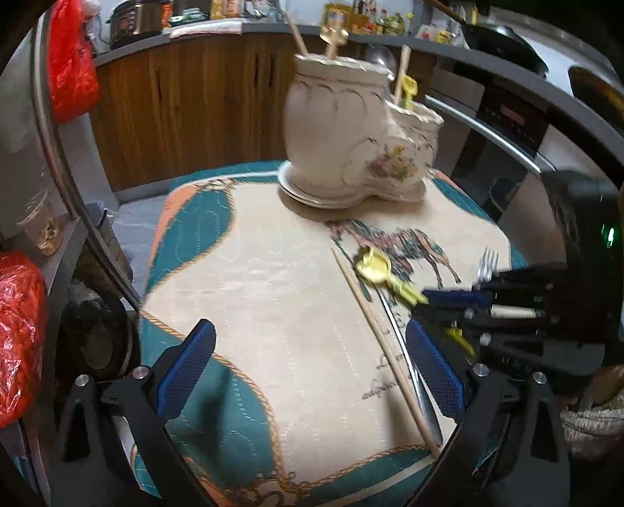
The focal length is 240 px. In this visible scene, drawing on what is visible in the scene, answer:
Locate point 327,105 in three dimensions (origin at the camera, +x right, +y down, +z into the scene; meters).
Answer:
(0.014, -0.116, 0.158)

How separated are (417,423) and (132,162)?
126.6 centimetres

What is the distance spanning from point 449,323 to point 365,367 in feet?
0.212

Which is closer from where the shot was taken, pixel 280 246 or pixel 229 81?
pixel 280 246

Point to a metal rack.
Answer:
(59, 156)

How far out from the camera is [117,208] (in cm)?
94.2

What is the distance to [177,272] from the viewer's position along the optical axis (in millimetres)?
175

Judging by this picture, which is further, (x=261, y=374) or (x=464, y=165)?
(x=464, y=165)

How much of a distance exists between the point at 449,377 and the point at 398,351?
0.097m

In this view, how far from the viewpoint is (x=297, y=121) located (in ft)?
0.587

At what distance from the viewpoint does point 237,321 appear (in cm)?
15.9

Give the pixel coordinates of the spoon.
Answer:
[376,269]

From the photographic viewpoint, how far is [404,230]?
0.807ft

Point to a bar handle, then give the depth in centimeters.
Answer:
(488, 133), 35.8 centimeters

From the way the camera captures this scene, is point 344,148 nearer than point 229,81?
Yes

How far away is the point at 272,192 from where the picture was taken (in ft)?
0.851

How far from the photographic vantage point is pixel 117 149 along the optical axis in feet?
2.437

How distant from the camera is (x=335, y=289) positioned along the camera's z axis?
188 millimetres

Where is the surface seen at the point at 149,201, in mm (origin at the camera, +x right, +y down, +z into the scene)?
(-806, -276, 1000)

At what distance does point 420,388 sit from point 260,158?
3.741 ft
